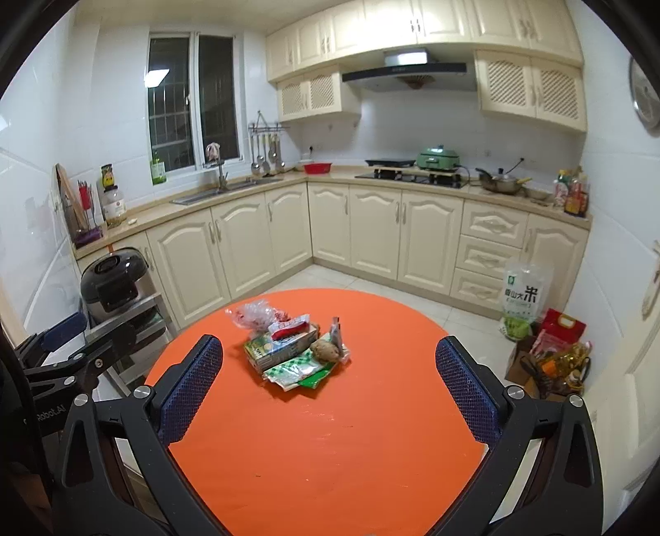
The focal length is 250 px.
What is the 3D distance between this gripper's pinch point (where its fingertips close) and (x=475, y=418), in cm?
8.3

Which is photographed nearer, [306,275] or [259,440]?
[259,440]

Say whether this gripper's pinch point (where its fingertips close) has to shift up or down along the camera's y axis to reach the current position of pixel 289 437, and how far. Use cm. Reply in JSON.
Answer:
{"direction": "down", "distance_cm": 18.1}

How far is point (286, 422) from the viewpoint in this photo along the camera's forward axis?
28.8 cm

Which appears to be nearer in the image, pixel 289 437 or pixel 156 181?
pixel 289 437

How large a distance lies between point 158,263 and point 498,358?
1932mm

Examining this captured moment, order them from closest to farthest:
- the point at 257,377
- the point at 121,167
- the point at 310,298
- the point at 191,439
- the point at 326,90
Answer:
the point at 191,439
the point at 257,377
the point at 310,298
the point at 121,167
the point at 326,90

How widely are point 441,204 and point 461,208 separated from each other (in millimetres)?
125

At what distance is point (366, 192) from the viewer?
5.438 feet

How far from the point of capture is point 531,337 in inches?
38.11

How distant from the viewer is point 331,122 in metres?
2.13

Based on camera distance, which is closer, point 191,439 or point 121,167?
point 191,439

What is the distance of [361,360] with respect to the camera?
388 millimetres

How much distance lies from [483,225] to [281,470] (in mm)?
1474

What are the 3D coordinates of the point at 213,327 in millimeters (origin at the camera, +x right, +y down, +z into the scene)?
(-231, 124, 469)

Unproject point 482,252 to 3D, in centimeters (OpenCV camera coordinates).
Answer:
(92.3, -8.2, 130.2)

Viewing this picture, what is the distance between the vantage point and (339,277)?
2004 millimetres

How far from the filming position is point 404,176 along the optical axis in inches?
63.86

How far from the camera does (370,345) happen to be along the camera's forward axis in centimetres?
41.7

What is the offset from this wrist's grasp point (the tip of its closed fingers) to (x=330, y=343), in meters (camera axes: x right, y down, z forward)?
(0.004, 0.082, 0.247)

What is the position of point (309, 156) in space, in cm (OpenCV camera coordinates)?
(-17.8, -112.8, 243.1)

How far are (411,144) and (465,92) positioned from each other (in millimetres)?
642

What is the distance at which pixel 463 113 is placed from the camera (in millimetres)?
1411

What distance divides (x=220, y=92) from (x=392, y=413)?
2.46 meters

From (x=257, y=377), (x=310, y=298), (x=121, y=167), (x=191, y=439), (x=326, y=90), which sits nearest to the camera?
(x=191, y=439)

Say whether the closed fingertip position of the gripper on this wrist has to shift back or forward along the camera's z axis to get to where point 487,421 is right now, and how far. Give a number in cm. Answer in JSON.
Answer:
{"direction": "back", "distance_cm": 7.1}

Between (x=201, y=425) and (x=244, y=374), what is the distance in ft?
0.38
